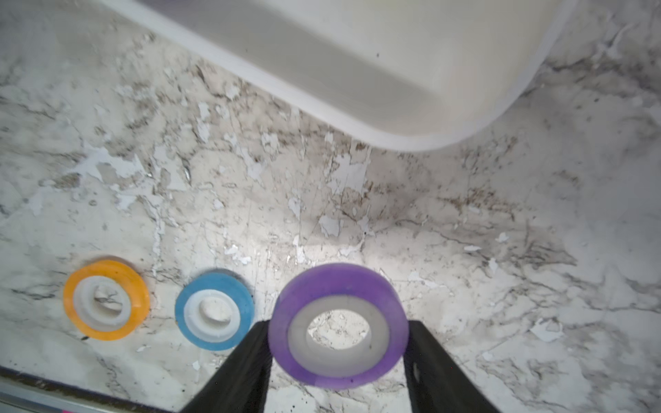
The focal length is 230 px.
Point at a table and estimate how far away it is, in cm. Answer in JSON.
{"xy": [464, 250], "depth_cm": 16.5}
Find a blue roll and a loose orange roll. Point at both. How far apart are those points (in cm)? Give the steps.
Blue roll: pixel (214, 281), depth ≈ 16.2 cm
Loose orange roll: pixel (72, 299), depth ≈ 16.0 cm
Difference in the image plane ≈ 9.9 cm
Depth difference = 16.2 − 16.0 = 0.2 cm
Distance = √(difference in the image plane² + depth difference²) = √(9.9² + 0.2²) = 9.9 cm
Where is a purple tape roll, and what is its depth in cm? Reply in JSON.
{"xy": [336, 282], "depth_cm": 7.8}
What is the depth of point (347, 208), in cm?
15.9
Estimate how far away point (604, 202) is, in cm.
15.7
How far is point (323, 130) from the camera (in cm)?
15.0
